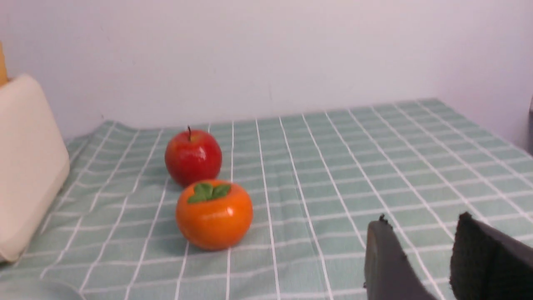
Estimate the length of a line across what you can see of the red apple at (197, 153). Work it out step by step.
Actual size ≈ 7.7 cm
Edges: (165, 162), (220, 147)
Size in pixels = √((220 - 165)² + (162 - 147)²) = 57 px
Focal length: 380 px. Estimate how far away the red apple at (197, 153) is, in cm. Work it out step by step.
Distance from the camera = focal length · actual size / size in pixels = 380 · 7.7 / 57 = 51.3 cm
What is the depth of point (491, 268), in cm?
8.8
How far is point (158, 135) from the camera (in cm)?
76.4
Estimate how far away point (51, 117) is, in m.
0.55
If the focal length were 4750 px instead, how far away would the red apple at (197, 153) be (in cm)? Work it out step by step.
Distance from the camera = focal length · actual size / size in pixels = 4750 · 7.7 / 57 = 641.7 cm
